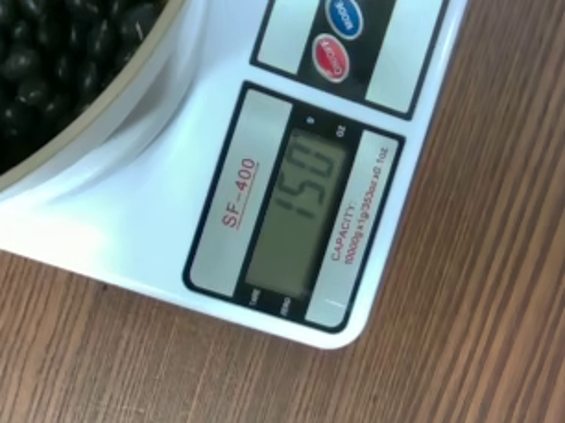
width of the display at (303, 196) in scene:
1.9 centimetres
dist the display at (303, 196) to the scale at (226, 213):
2.5 centimetres
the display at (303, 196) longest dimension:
5.1 centimetres
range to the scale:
18.8 centimetres
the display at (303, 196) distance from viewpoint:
19.1 centimetres
